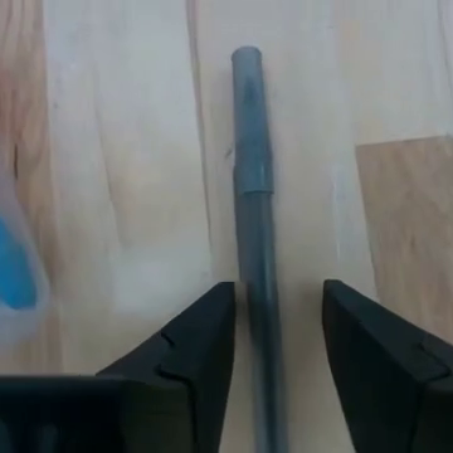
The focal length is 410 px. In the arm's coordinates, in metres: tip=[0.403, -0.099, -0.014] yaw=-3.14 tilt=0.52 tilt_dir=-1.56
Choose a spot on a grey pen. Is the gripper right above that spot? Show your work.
Grey pen: at (252, 189)
Spot straight below the gripper: (282, 301)
Gap right in the picture ≈ -0.008 m
Gap up in the picture ≈ 0.026 m
Picture right, in the arm's axes = (cos(yaw), sin(yaw)) = (cos(-3.14), sin(-3.14)) = (-1.000, -0.002)
Picture up, in the arm's axes = (-sin(yaw), cos(yaw)) = (0.002, -1.000)
Move = gap right × picture right + gap up × picture up = -0.008 × (-1.000, -0.002) + 0.026 × (0.002, -1.000) = (0.008, -0.026) m
Target = tip + move = (0.403, -0.099) + (0.008, -0.026) = (0.411, -0.125) m
Length of the move = √(0.008² + (-0.026)²) = 0.027 m
Lined up (within 0.02 m)? 0.027 ≥ 0.02, so no
